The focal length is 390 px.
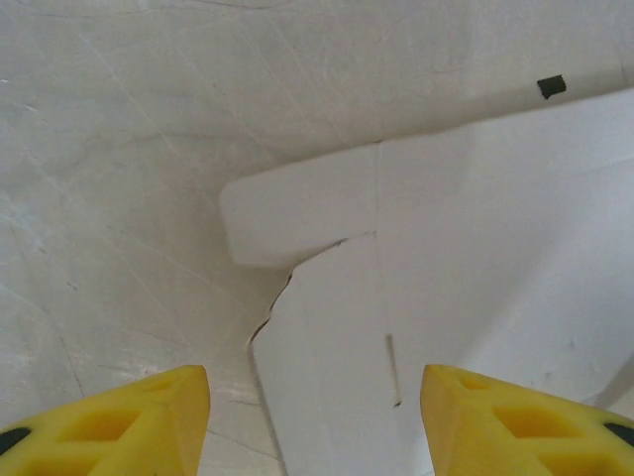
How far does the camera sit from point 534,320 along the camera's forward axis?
0.208m

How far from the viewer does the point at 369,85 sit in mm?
154

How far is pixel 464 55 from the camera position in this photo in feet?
0.533

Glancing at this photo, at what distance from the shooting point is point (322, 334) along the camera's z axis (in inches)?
6.77

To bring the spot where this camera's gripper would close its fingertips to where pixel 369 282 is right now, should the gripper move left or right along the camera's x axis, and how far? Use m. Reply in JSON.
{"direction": "right", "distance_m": 0.025}

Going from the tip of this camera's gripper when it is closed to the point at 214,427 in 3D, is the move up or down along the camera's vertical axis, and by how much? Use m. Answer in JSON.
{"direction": "down", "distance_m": 0.046}

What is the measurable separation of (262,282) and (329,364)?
0.052 meters

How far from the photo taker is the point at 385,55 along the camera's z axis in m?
0.153

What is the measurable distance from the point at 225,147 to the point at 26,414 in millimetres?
124

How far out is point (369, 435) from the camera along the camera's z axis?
0.631 feet

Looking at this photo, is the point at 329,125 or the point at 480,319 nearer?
the point at 329,125

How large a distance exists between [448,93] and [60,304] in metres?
0.173

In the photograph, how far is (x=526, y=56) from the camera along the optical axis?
0.171 meters

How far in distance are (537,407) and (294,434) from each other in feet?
0.440

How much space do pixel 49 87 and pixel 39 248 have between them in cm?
5.3

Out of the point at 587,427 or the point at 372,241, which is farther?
the point at 372,241

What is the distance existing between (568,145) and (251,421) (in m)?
0.199

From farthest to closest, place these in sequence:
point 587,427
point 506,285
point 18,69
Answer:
point 506,285 → point 18,69 → point 587,427

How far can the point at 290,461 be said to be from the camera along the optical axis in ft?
0.598

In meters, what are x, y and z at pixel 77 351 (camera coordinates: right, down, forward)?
(-0.087, 0.042, 0.144)

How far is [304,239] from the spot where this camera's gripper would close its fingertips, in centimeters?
7.6

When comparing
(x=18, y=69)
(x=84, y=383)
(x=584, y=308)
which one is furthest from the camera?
(x=584, y=308)

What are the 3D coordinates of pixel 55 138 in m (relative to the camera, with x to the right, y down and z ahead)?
(-0.084, -0.033, 0.127)

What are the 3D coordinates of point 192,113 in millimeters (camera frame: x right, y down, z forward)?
(-42, -44, 137)

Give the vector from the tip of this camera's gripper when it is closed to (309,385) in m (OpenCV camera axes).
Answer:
(-0.002, 0.031, 0.083)

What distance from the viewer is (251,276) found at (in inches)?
6.17

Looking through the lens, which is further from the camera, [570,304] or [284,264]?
[570,304]
